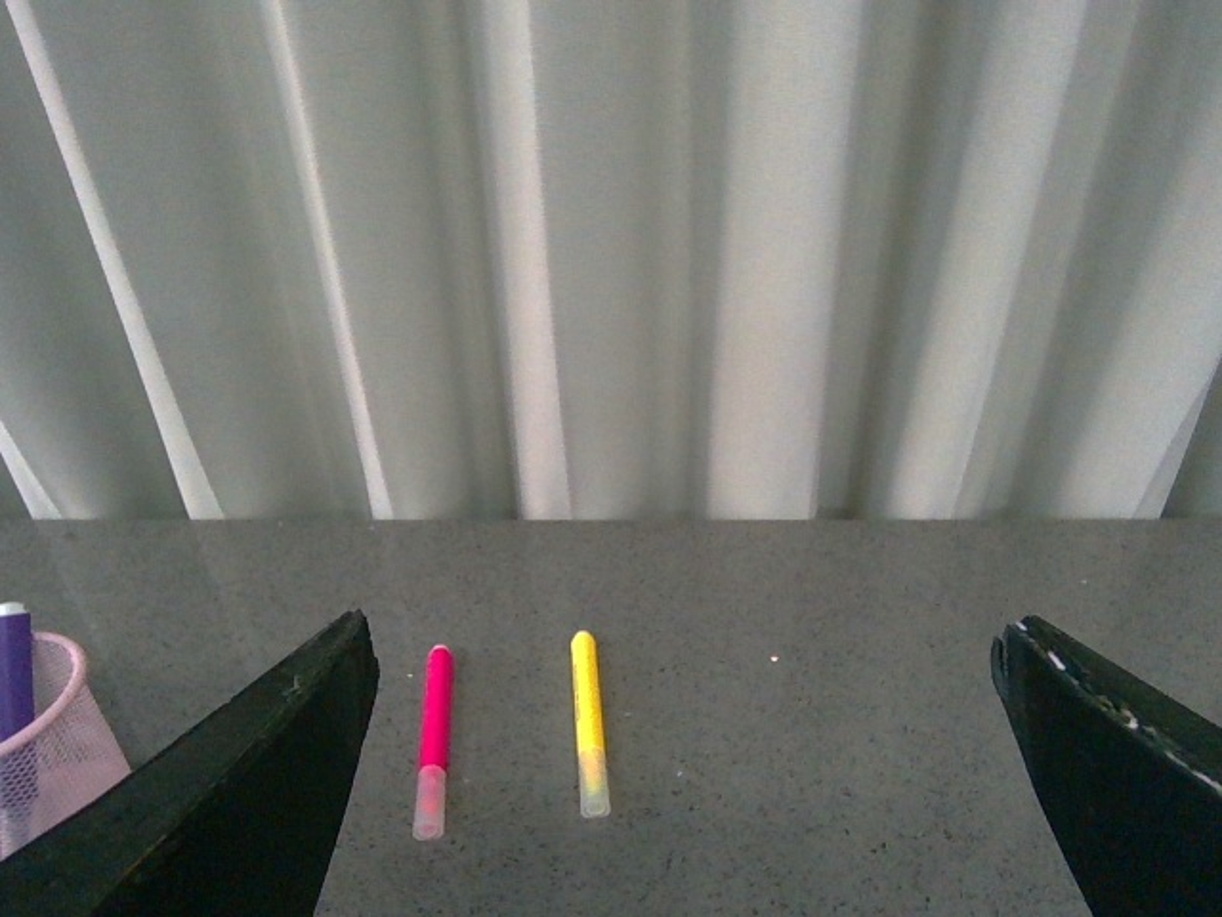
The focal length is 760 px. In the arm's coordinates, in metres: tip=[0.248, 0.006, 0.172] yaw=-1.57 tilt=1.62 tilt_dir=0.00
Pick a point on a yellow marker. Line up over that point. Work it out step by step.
Yellow marker: at (587, 705)
Where the gripper would land: below the image
Gap right in the image ≈ -0.031 m
Gap up in the image ≈ 0.260 m
Image right, in the arm's axes = (cos(yaw), sin(yaw)) = (cos(-1.57), sin(-1.57)) = (0.001, -1.000)
Image up, in the arm's axes = (-sin(yaw), cos(yaw)) = (1.000, 0.001)
Move = gap right · image right + gap up · image up = -0.031 · (0.001, -1.000) + 0.260 · (1.000, 0.001) = (0.260, 0.031) m
Goal = tip + move = (0.248, 0.006) + (0.260, 0.031) = (0.508, 0.037) m
Distance to move = √(0.260² + 0.031²) = 0.262 m
Lined up before the move (within 0.02 m)? 0.262 ≥ 0.02, so no
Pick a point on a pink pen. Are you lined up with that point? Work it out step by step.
Pink pen: at (440, 673)
Where the gripper would land: below the image
Gap right in the image ≈ -0.124 m
Gap up in the image ≈ 0.286 m
Image right, in the arm's axes = (cos(yaw), sin(yaw)) = (cos(-1.57), sin(-1.57)) = (0.001, -1.000)
Image up, in the arm's axes = (-sin(yaw), cos(yaw)) = (1.000, 0.001)
Move = gap right · image right + gap up · image up = -0.124 · (0.001, -1.000) + 0.286 · (1.000, 0.001) = (0.286, 0.124) m
Goal = tip + move = (0.248, 0.006) + (0.286, 0.124) = (0.534, 0.130) m
Distance to move = √(0.286² + 0.124²) = 0.312 m
Lined up (within 0.02 m)? 0.312 ≥ 0.02, so no
